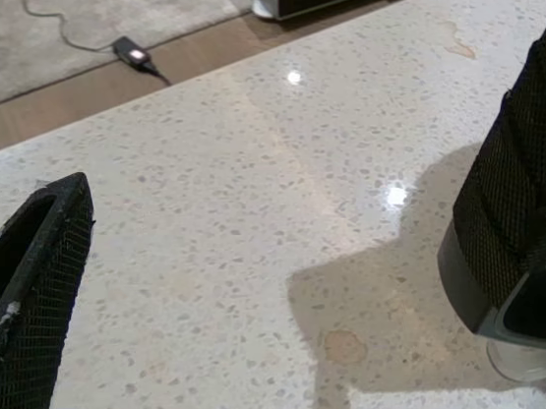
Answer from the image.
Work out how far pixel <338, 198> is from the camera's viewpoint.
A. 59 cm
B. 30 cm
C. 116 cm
B

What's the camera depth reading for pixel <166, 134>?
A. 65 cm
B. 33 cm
B

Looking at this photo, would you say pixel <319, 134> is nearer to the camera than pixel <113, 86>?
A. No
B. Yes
B

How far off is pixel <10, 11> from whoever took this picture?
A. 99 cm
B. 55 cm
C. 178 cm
C

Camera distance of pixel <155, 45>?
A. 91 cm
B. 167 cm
B

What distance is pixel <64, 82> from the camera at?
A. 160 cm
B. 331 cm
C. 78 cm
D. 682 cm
A

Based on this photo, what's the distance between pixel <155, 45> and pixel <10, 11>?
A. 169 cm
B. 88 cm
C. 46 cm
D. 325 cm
C

